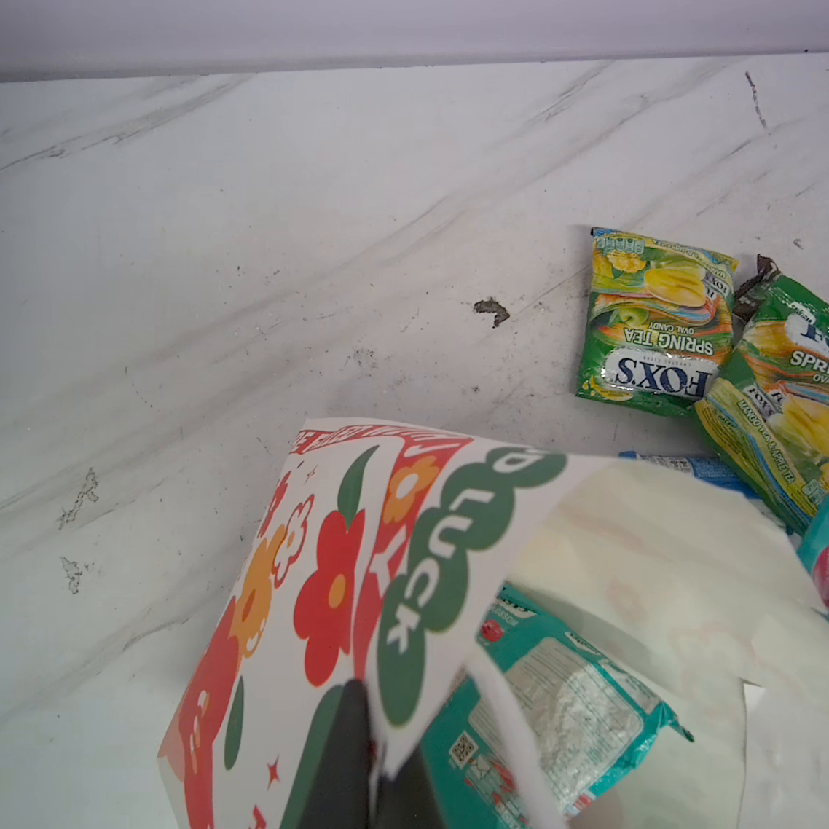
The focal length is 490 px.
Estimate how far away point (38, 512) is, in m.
0.388
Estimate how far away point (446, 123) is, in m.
0.498
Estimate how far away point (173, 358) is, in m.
0.425
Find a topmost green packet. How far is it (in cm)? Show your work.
Location: (656, 350)
Edge pixels: (650, 412), (666, 242)
Size in the image = √((666 − 650)² + (412 − 242)²) = 171 px
True size ≈ 14.2 cm
Depth = focal length × true size / size in the image = 490 × 14.2 / 171 = 40.7 cm
